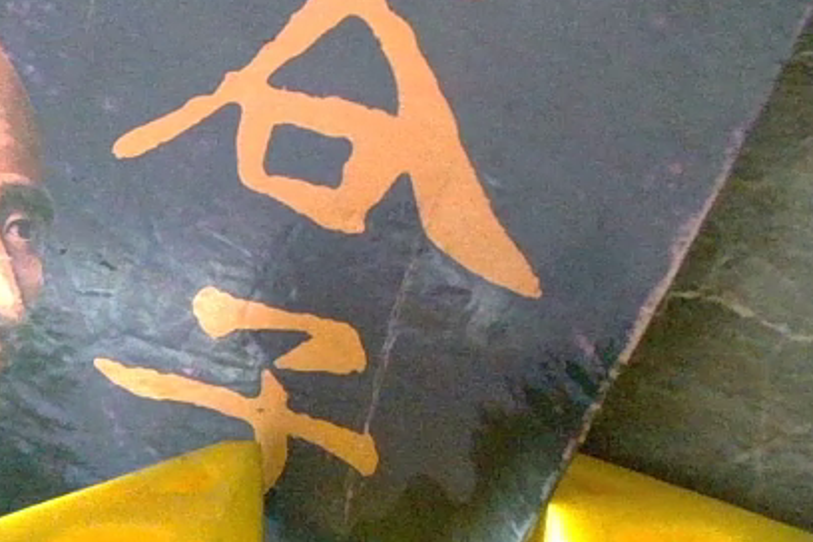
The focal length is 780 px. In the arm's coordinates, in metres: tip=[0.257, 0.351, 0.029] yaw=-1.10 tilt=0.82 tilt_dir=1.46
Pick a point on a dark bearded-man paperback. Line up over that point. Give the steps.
Dark bearded-man paperback: at (275, 82)
Where the gripper would land: (391, 479)
Gap right in the picture: about -0.005 m
Gap up in the picture: about 0.047 m
Picture right, in the arm's axes = (cos(yaw), sin(yaw)) = (cos(-1.10), sin(-1.10)) = (0.454, -0.891)
Picture up, in the arm's axes = (-sin(yaw), cos(yaw)) = (0.891, 0.454)
Move = gap right * picture right + gap up * picture up = -0.005 * (0.454, -0.891) + 0.047 * (0.891, 0.454) = (0.040, 0.026) m
Goal = tip + move = (0.257, 0.351) + (0.040, 0.026) = (0.297, 0.377) m
Distance to move = sqrt(0.040^2 + 0.026^2) = 0.048 m
Lined up to begin with (within 0.02 m)? 0.048 >= 0.02, so no
